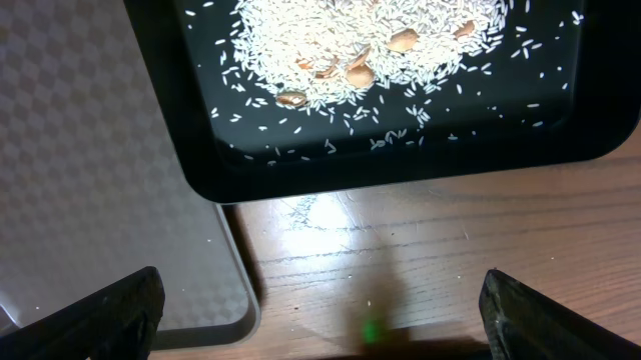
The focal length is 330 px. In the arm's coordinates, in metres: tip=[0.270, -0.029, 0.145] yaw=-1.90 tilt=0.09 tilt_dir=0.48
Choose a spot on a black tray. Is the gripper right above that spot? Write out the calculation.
Black tray: at (588, 113)
Going straight down, the gripper lands at: (333, 151)
Offset right in the image ≈ 0.161 m
Offset up in the image ≈ 0.033 m
Image right, in the arm's axes = (cos(yaw), sin(yaw)) = (cos(-1.90), sin(-1.90)) = (-0.323, -0.946)
Image up, in the arm's axes = (-sin(yaw), cos(yaw)) = (0.946, -0.323)
Move = offset right * image right + offset up * image up = 0.161 * (-0.323, -0.946) + 0.033 * (0.946, -0.323) = (-0.021, -0.163) m
Target = tip + move = (0.270, -0.029) + (-0.021, -0.163) = (0.249, -0.192) m
Length of the move = sqrt((-0.021)^2 + (-0.163)^2) = 0.164 m
Lined up (within 0.02 m)? 0.164 >= 0.02, so no
